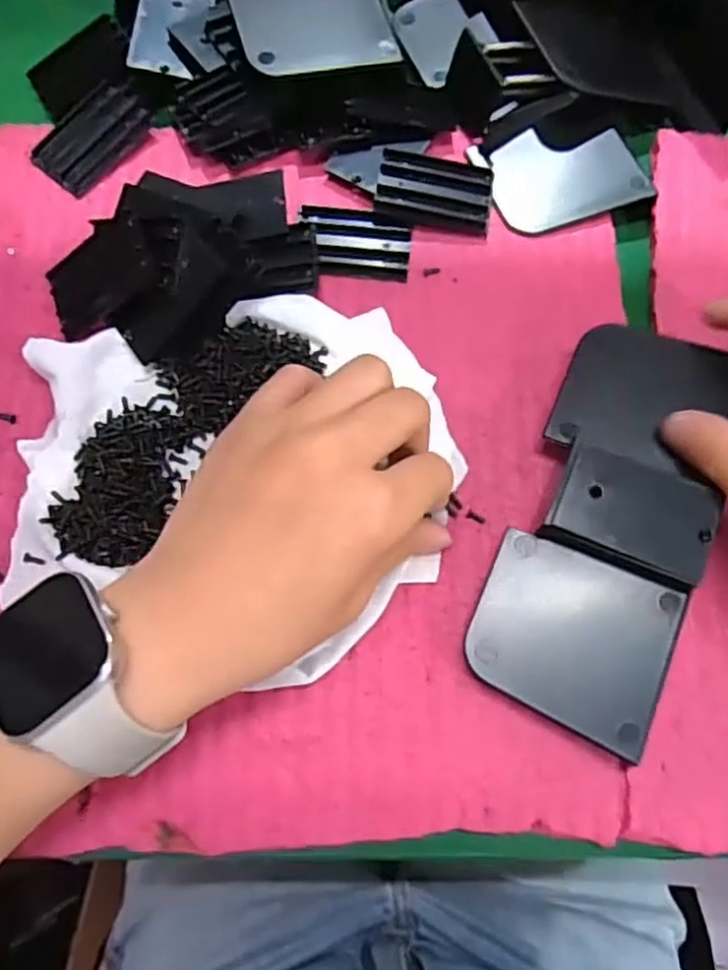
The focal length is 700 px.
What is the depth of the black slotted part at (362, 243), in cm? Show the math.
Endpoints: (299, 222), (412, 233)
Actual span ≈ 5.2 cm
Span in pixels = √((412 - 299)² + (233 - 222)²) = 114 px
Depth = focal length × actual span / span in pixels = 700 × 5.2 / 114 = 31.9 cm
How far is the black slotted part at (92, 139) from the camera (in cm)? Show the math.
Endpoints: (50, 179), (141, 95)
Actual span ≈ 6.1 cm
Span in pixels = √((141 - 50)² + (179 - 95)²) = 124 px
Depth = focal length × actual span / span in pixels = 700 × 6.1 / 124 = 34.4 cm
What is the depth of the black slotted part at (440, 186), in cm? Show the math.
Endpoints: (377, 180), (491, 204)
Actual span ≈ 5.5 cm
Span in pixels = √((491 - 377)² + (204 - 180)²) = 116 px
Depth = focal length × actual span / span in pixels = 700 × 5.5 / 116 = 33.2 cm
